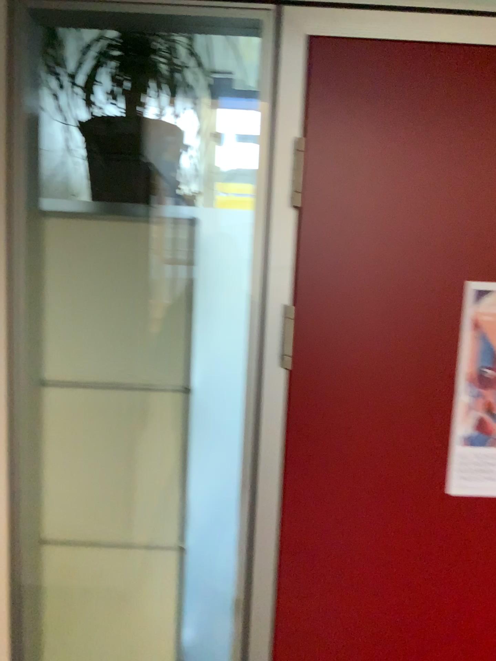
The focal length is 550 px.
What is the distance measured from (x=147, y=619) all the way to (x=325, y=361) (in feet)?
2.34

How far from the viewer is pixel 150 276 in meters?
1.13

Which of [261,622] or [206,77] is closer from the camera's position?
[261,622]

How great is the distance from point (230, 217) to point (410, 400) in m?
0.50

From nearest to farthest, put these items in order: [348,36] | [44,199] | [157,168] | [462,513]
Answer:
[348,36] < [462,513] < [44,199] < [157,168]

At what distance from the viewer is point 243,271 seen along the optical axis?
1094 mm

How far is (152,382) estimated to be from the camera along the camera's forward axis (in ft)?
3.82

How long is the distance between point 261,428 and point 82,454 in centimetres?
40

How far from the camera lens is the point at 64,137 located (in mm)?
1271

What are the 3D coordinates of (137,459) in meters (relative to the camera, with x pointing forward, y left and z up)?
(1.18, 0.24, -0.29)

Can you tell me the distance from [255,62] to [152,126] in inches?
12.1

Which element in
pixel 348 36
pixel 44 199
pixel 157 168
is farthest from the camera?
pixel 157 168

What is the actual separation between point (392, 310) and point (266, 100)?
45cm

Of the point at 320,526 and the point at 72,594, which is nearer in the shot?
the point at 320,526

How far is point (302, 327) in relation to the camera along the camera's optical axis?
1.04 m

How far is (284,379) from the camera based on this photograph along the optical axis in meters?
1.04

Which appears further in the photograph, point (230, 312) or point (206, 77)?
point (206, 77)

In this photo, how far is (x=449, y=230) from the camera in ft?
3.35

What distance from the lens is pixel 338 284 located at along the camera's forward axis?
1.03 m

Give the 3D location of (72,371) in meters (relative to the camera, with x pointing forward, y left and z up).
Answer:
(1.15, 0.37, -0.10)

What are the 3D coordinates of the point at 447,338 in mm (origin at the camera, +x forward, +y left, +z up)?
(1041, -379, -29)

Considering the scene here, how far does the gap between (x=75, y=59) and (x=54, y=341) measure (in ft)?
2.16

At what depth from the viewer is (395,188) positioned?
3.32 feet
